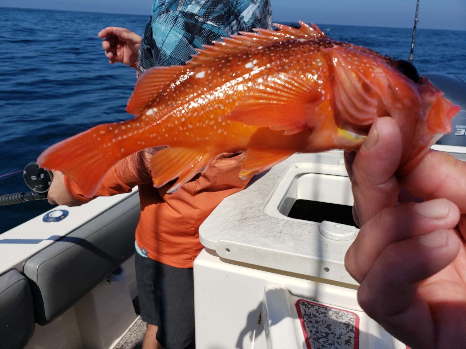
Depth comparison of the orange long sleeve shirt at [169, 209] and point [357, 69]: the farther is the orange long sleeve shirt at [169, 209].
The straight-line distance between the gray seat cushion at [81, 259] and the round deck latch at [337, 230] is 0.9 m.
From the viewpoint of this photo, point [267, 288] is 1.2 m away.
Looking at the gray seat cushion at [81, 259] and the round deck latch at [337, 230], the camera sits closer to the round deck latch.
